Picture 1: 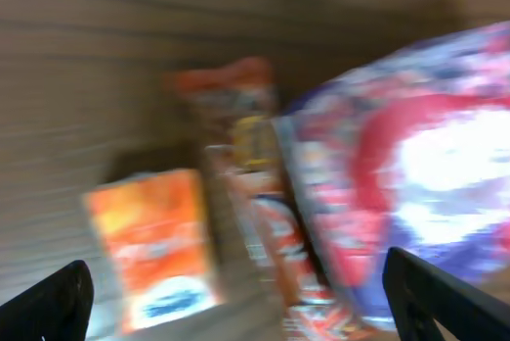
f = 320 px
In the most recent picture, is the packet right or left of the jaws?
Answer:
right
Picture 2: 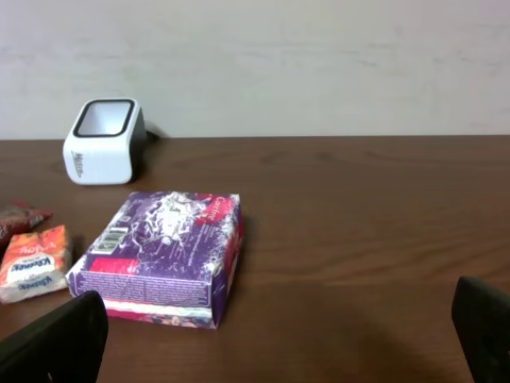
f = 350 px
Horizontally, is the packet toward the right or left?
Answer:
left
